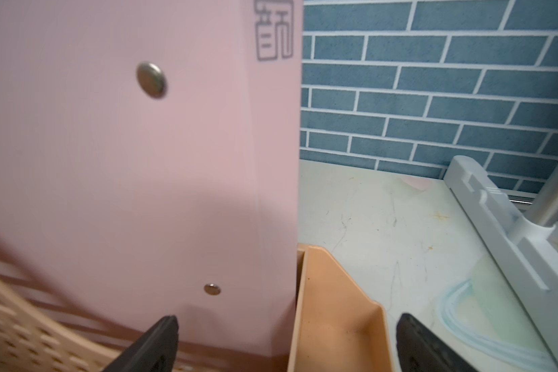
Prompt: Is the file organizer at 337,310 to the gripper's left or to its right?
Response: Right.

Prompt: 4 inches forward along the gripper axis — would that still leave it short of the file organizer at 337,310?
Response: No.

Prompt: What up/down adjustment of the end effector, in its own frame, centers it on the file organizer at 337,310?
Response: 3.2 inches down.

